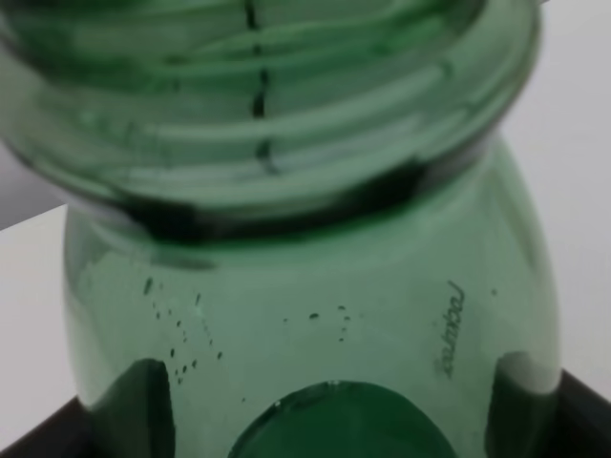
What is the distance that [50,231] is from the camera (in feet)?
1.031

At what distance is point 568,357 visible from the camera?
0.736 feet

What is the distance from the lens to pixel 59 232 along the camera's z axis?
31.3cm

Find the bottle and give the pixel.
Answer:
(315,315)

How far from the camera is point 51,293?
28.7cm
